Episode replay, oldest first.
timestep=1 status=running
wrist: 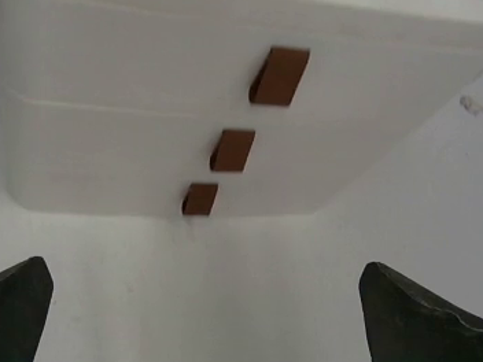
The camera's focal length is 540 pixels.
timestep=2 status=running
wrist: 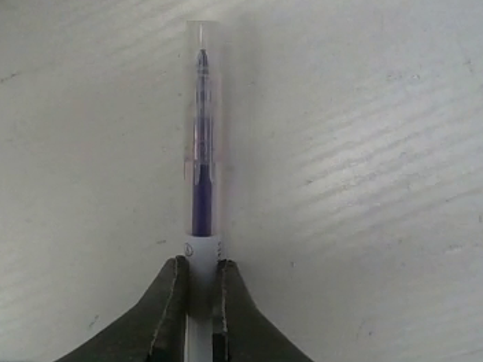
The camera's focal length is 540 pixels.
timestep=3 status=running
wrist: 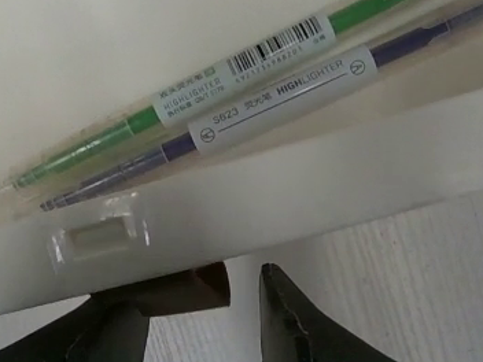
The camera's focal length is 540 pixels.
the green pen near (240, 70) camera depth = 6.0 inches.
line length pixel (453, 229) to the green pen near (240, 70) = 4.6 inches.
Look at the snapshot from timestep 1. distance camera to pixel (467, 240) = 20.8 inches.
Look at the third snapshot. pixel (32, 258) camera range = 3.4 inches.
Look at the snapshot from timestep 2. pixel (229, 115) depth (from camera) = 5.7 inches.
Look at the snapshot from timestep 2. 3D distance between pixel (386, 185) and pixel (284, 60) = 1.7 inches.
